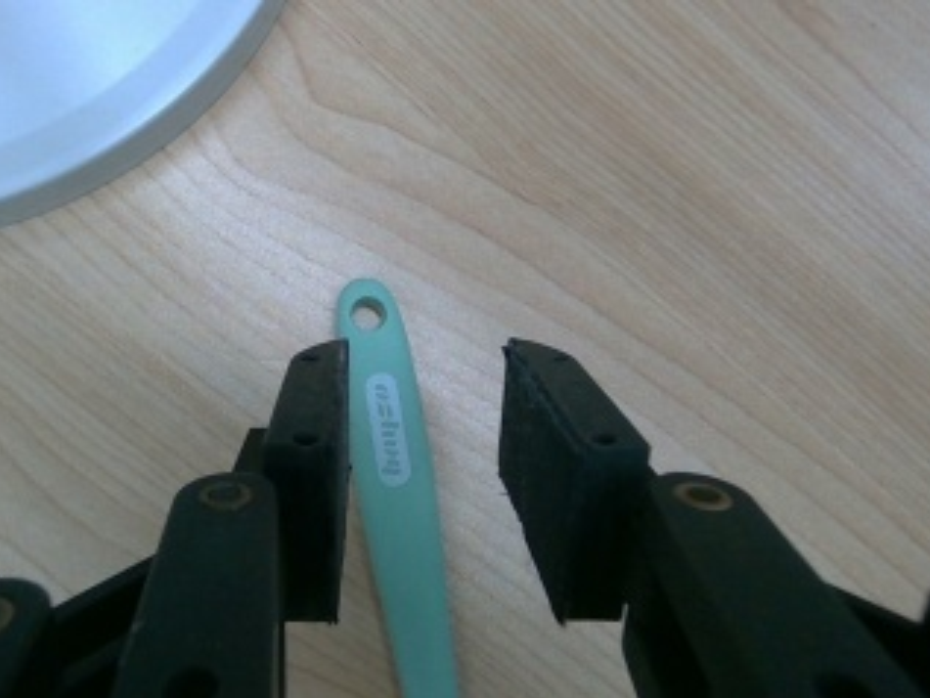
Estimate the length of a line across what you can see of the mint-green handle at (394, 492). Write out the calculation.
Physical size ≈ 1.7 cm
Edge pixels: (359, 497), (431, 488)
Size in pixels = √((431 − 359)² + (497 − 488)²) = 73 px
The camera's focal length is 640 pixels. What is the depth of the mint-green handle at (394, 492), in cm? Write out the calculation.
Distance from the camera = focal length × physical size / size in pixels = 640 × 1.7 / 73 = 14.9 cm
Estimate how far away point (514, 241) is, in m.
0.156
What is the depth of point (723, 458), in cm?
15.4
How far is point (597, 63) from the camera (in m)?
0.163
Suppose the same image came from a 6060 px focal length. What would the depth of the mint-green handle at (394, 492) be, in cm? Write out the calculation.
Distance from the camera = focal length × physical size / size in pixels = 6060 × 1.7 / 73 = 141.1 cm
